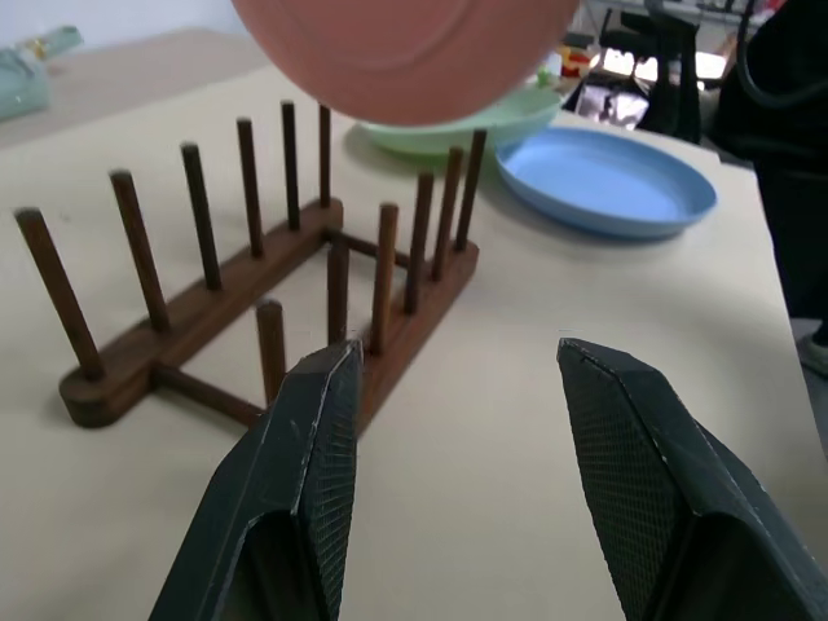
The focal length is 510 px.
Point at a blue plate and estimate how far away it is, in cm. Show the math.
Pixel: (608, 184)
Endpoints: (497, 157), (710, 210)
Apparent size = √((710 - 497)² + (210 - 157)²) = 219 px
Actual size ≈ 18.9 cm
Depth = focal length · actual size / apparent size = 510 · 18.9 / 219 = 44.0 cm
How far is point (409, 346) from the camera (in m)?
0.27
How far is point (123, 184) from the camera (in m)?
0.20
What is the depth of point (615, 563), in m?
0.08
